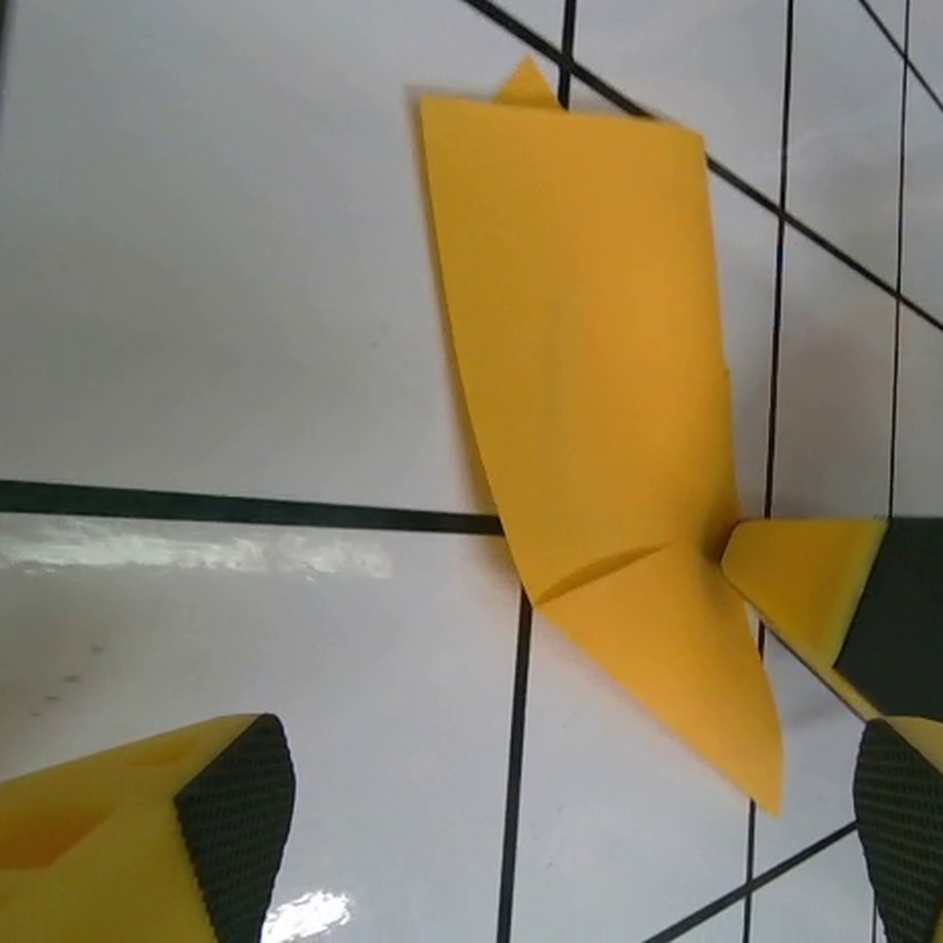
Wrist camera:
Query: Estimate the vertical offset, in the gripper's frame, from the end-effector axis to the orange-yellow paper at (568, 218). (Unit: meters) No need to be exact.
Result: 0.04 up
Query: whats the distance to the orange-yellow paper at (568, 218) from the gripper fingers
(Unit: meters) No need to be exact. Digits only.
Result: 0.12
